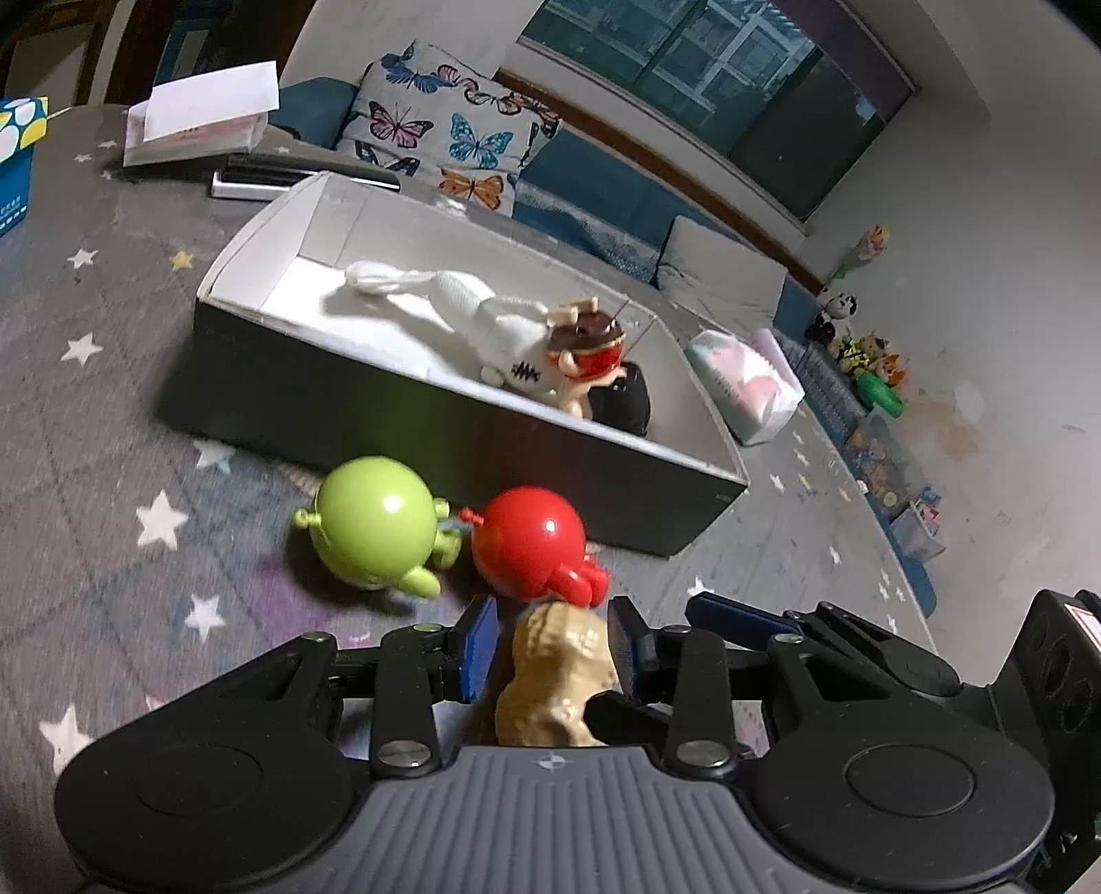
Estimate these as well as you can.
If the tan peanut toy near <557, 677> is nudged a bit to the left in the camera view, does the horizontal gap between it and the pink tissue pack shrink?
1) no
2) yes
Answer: 1) no
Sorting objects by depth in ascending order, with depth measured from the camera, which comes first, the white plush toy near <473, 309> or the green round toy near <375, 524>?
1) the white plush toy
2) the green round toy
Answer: 2) the green round toy
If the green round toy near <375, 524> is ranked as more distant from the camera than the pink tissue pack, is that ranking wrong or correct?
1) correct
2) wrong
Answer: 2) wrong
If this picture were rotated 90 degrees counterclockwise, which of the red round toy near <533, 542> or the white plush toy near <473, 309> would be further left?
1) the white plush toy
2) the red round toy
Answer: 1) the white plush toy
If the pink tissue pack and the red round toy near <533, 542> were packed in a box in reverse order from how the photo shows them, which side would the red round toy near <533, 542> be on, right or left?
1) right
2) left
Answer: 1) right
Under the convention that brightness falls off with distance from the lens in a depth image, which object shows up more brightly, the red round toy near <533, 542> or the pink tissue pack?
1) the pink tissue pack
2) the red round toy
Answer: 2) the red round toy
